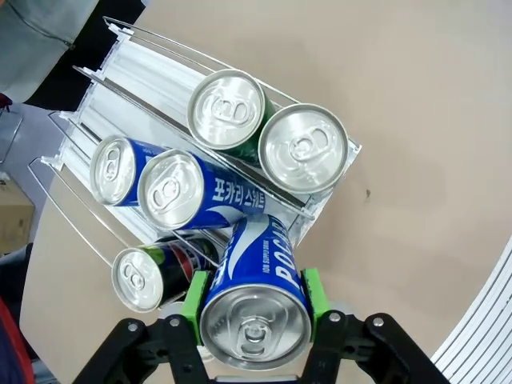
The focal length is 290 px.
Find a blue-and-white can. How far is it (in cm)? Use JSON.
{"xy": [256, 264], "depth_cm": 12.6}
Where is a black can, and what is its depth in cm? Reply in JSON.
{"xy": [140, 276], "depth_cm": 20.4}
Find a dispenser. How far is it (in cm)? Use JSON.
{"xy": [152, 60], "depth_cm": 34.4}
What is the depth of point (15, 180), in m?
1.659
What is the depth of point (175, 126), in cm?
33.3
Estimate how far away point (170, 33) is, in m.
0.344
